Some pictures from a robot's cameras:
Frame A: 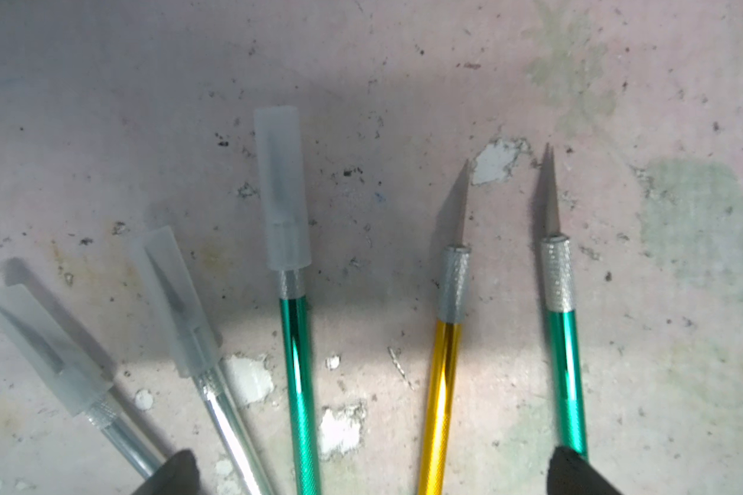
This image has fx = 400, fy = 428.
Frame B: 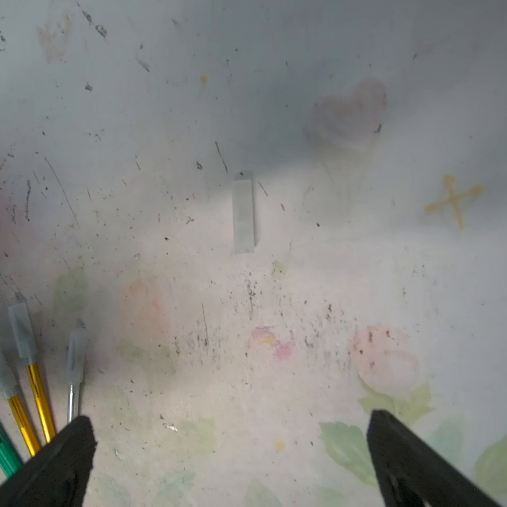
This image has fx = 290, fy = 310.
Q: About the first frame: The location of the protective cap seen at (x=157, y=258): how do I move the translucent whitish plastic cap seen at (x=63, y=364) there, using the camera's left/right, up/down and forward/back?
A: 3.0cm right, 2.9cm up, 0.4cm back.
